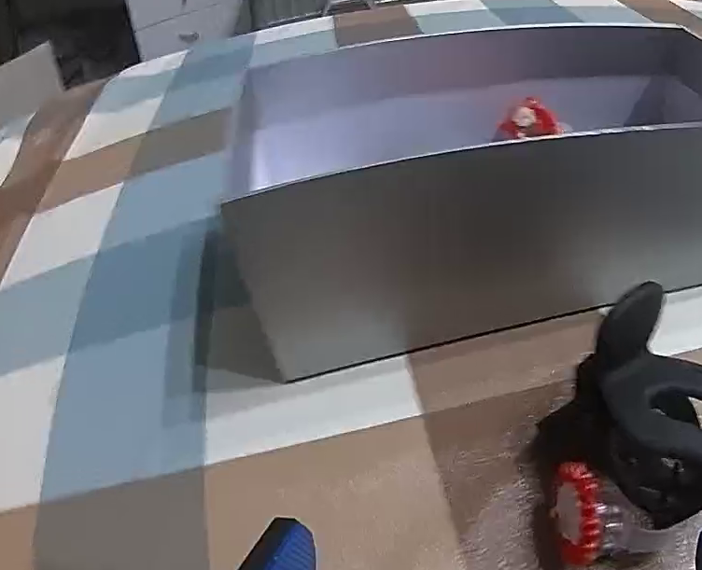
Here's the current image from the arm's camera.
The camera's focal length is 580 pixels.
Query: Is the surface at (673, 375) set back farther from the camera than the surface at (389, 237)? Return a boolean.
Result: false
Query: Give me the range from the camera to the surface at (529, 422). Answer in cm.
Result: 14.5
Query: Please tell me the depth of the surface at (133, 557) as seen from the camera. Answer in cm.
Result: 13.7
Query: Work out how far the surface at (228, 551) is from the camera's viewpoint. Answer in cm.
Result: 13.4
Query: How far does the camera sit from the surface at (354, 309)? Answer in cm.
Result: 15.6
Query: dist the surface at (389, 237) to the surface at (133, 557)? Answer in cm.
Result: 10.9
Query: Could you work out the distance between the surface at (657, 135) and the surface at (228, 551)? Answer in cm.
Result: 15.3
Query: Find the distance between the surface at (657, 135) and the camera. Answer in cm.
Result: 12.9
